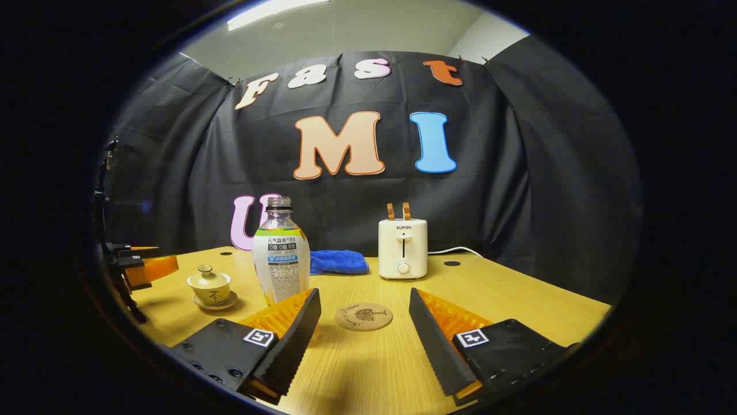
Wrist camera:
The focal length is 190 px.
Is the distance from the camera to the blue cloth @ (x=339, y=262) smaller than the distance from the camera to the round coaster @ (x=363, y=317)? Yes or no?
no
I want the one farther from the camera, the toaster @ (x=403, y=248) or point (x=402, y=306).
As for the toaster @ (x=403, y=248) and point (x=402, y=306), the farther away is the toaster @ (x=403, y=248).
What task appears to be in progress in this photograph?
Manipulating tabletop objects with a gripper
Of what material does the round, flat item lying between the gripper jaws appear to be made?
It appears to be made of wood or cork.
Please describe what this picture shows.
A wide-angle view shows gripper jaws above a wooden-looking table holding a bottle, a lidded cup on a saucer, a round coaster, a blue cloth and a white toaster, with colorful letters on a black curtain behind.
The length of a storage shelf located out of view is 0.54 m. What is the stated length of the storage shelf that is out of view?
0.54 m
